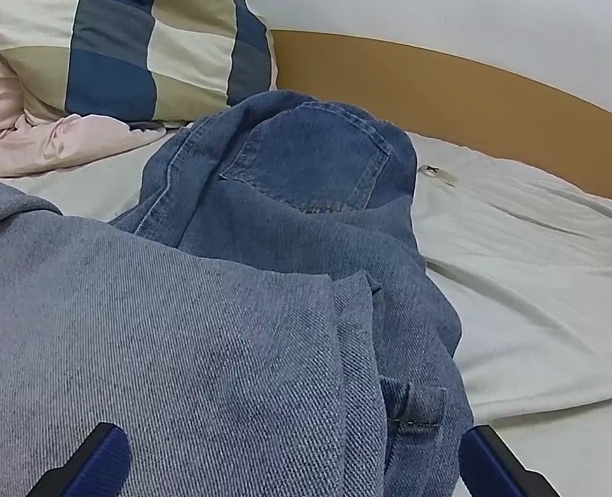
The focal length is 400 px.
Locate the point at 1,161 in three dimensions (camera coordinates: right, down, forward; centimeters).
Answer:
(-43.2, -14.6, 44.7)

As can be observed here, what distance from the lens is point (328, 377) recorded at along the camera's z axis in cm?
11.8

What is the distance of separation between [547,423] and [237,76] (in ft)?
2.725

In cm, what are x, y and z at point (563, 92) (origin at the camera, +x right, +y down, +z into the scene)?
(57.2, -37.7, 71.8)

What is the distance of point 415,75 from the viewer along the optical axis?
0.878 meters

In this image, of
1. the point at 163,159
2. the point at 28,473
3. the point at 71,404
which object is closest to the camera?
the point at 28,473

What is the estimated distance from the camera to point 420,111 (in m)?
0.900

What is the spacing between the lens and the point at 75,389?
0.346 feet

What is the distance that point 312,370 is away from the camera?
12.1cm

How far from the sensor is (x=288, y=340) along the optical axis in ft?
0.441

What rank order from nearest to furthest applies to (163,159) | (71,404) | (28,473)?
(28,473)
(71,404)
(163,159)

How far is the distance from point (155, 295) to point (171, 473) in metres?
0.073

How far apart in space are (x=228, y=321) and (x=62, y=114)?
22.59 inches

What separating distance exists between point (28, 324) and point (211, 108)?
0.699 metres

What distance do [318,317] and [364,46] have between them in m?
0.940

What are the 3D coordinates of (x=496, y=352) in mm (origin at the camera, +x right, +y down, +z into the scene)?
(122, 62, 228)

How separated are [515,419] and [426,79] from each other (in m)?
0.866

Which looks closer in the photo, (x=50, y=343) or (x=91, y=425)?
(x=91, y=425)

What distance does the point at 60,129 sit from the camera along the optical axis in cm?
47.0

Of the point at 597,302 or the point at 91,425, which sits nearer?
the point at 91,425

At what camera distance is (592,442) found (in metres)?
0.168

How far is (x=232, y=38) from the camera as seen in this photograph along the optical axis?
76.8 cm
